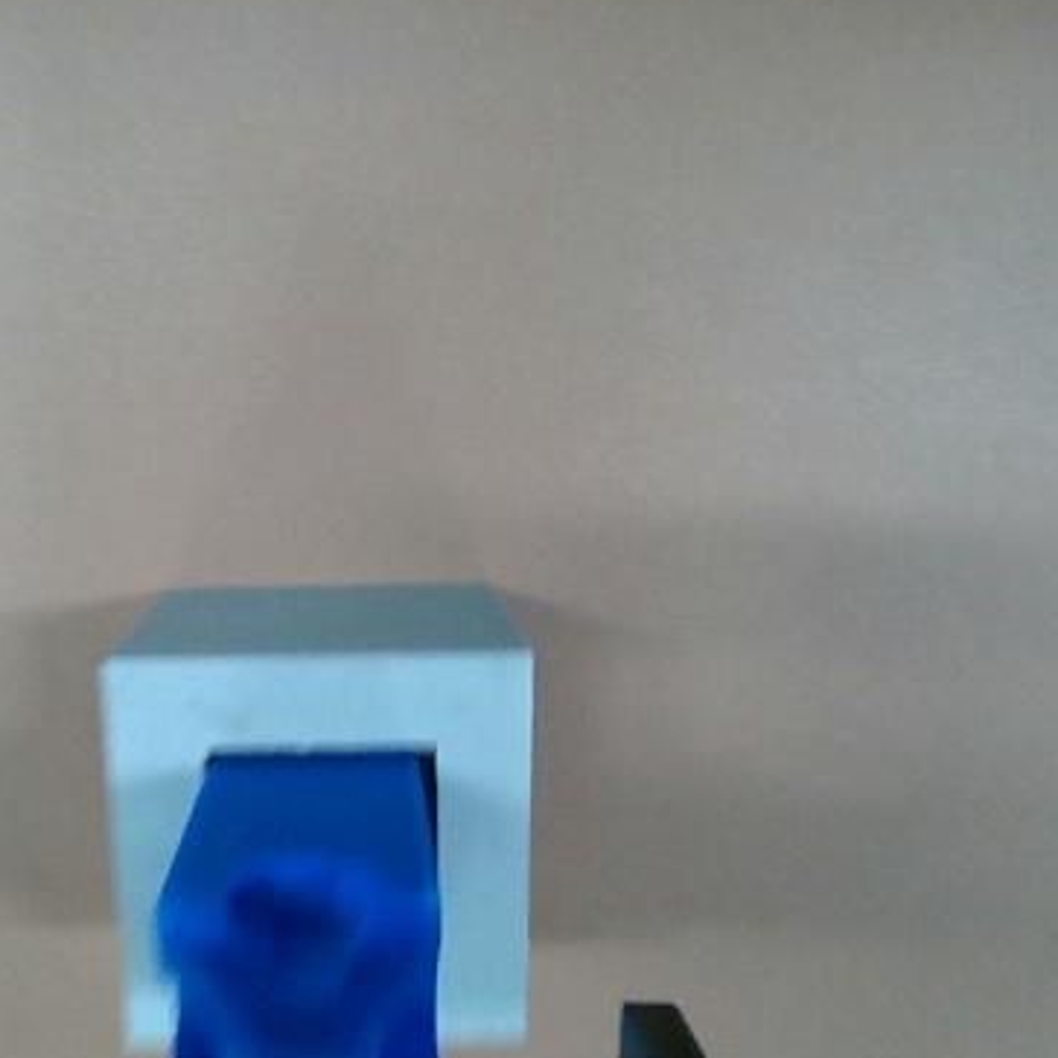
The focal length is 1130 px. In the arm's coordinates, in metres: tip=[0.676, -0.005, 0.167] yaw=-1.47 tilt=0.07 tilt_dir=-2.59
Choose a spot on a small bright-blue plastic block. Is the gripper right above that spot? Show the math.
Small bright-blue plastic block: at (298, 902)
Where the gripper would land: (316, 901)
Gap right in the picture ≈ -0.003 m
Gap up in the picture ≈ 0.000 m
Picture right, in the arm's axes = (cos(yaw), sin(yaw)) = (cos(-1.47), sin(-1.47)) = (0.101, -0.995)
Picture up, in the arm's axes = (-sin(yaw), cos(yaw)) = (0.995, 0.101)
Move = gap right × picture right + gap up × picture up = -0.003 × (0.101, -0.995) + 0.000 × (0.995, 0.101) = (0.000, 0.003) m
New position = tip + move = (0.676, -0.005) + (0.000, 0.003) = (0.676, -0.002) m
Distance to move = √(0.000² + 0.003²) = 0.003 m
Lined up (within 0.02 m)? 0.003 < 0.02, so yes
